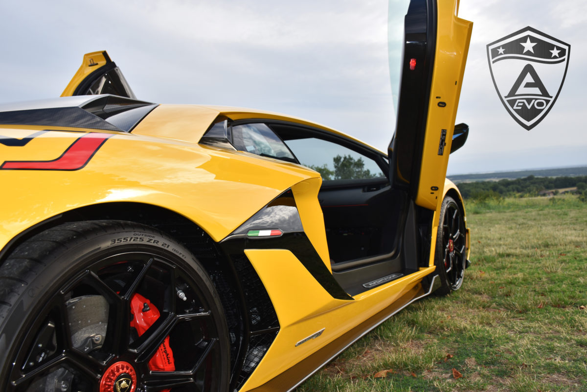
From the viewpoint of this photo, the red brake caliper located at (143, 324) is 1.4m away.
